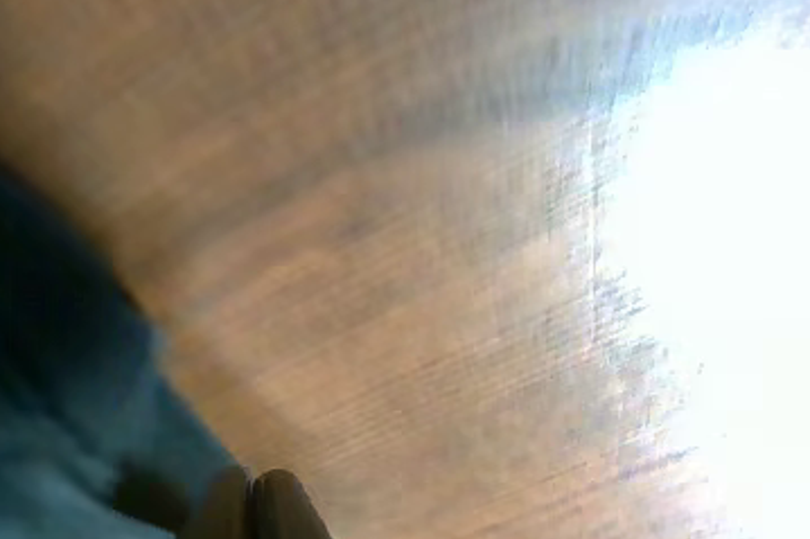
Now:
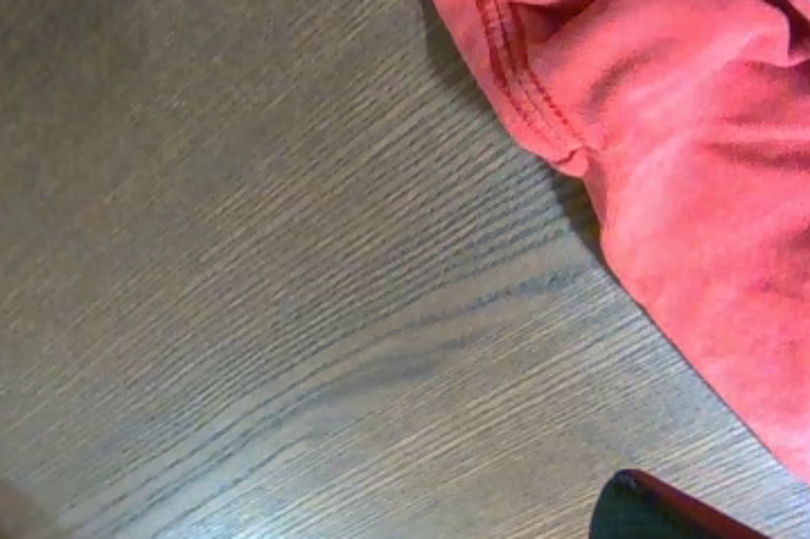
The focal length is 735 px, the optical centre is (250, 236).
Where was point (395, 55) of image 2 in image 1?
out of view
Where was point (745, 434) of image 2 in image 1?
out of view
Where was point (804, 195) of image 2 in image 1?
out of view
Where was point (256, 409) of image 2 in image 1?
[218, 165]
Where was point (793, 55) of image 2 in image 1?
out of view
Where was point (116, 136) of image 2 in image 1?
out of view
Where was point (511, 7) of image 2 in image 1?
out of view
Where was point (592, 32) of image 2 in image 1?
out of view
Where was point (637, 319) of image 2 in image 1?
out of view
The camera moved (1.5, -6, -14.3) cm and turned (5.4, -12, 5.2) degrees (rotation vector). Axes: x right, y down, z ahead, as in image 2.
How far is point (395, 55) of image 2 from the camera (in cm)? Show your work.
Match in image 1: out of view, so can't triangulate
Depth by eye ≈ 19.8 cm
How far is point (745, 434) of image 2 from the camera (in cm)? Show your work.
Match in image 1: out of view, so can't triangulate
Depth by eye ≈ 22.2 cm
